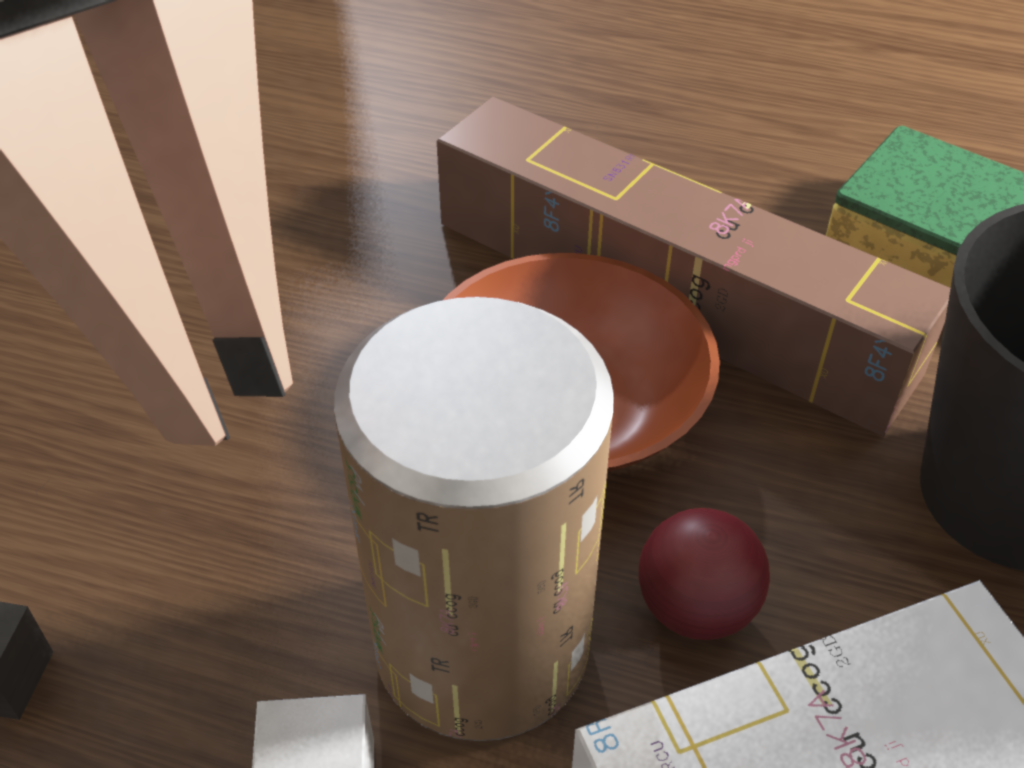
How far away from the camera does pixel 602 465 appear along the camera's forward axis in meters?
0.279

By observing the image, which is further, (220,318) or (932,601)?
(932,601)

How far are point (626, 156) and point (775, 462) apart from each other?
13.4 centimetres

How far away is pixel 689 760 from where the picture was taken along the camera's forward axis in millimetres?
282

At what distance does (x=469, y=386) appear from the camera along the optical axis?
0.276 metres

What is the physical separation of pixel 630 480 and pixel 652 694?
0.081 m

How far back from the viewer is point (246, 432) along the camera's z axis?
425mm

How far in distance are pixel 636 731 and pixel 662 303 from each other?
19.1cm

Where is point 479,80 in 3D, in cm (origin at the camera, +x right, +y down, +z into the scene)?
(-1.6, -14.8, 57.6)

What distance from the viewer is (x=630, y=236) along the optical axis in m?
0.438

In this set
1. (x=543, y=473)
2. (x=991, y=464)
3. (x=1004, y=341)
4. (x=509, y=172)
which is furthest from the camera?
(x=509, y=172)

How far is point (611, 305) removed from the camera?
1.472 ft

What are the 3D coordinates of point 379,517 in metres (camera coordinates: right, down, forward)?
(-0.031, 0.031, 0.274)

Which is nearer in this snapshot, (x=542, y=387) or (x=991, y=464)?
(x=542, y=387)

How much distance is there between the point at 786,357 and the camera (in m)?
0.428

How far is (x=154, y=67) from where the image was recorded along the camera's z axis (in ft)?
0.788

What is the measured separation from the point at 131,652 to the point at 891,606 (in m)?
0.240
